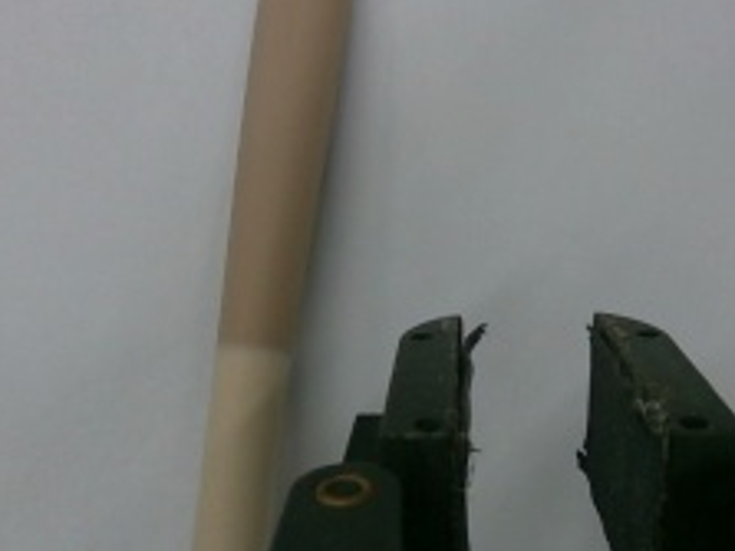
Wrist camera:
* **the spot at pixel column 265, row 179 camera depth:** 0.162 metres
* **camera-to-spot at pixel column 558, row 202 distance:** 0.154 metres
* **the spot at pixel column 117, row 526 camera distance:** 0.153 metres
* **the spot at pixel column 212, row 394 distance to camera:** 0.155 metres
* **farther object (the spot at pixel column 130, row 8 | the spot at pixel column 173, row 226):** the spot at pixel column 130, row 8
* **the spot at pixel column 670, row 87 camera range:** 0.157 metres
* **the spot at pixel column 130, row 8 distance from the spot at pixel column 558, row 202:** 0.127 metres
